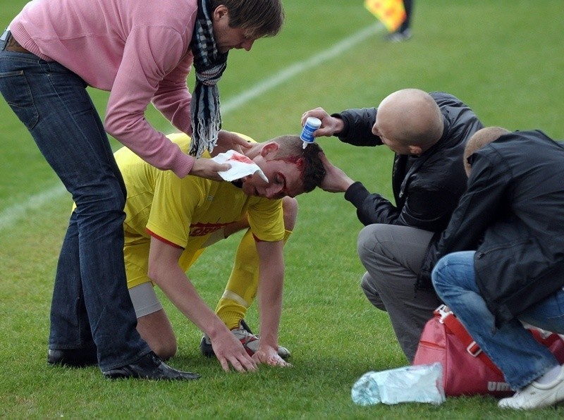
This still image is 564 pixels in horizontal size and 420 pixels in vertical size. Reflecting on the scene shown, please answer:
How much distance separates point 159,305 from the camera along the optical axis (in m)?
9.98

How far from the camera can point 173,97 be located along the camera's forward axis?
32.0 ft

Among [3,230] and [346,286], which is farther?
[3,230]

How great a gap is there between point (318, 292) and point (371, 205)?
2.90 m

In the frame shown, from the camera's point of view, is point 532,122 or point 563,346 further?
point 532,122

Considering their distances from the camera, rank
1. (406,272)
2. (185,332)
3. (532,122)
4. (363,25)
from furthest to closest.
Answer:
(363,25)
(532,122)
(185,332)
(406,272)

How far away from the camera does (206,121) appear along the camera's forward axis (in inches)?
363

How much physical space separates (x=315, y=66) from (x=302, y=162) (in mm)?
21213

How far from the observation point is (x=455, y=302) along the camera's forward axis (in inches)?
308

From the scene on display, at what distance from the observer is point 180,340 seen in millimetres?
10297

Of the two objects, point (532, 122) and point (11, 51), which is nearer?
point (11, 51)

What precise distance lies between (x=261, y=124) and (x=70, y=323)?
13.1m

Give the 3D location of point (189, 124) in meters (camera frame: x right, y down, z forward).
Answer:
(-0.48, -0.44, 9.78)

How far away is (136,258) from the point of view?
1006 centimetres

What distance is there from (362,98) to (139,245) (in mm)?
14647

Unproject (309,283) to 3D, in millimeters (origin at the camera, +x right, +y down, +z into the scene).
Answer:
(179, 473, 12195)

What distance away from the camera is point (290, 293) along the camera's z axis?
1178 cm

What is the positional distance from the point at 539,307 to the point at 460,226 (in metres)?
0.47

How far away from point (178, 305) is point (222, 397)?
94 centimetres

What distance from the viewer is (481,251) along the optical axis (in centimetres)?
762

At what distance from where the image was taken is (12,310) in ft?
36.4

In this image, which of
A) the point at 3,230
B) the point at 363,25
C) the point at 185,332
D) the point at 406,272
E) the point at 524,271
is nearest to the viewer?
the point at 524,271

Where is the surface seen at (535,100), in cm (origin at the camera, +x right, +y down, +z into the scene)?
(324, -140, 2430)
